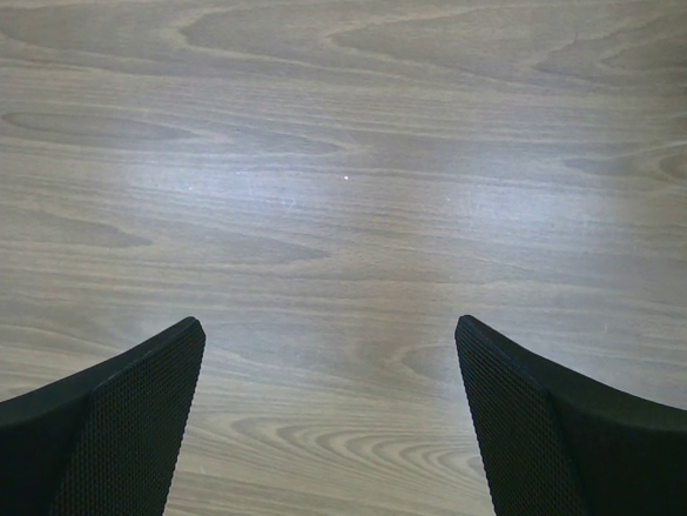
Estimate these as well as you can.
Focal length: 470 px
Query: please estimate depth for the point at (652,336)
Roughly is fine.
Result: The point at (652,336) sits about 30 centimeters away.
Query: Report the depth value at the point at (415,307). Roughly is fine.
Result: 32 centimeters, roughly.
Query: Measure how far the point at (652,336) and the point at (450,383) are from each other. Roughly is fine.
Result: 13 centimeters or so.
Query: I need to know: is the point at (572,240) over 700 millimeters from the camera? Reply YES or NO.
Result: NO
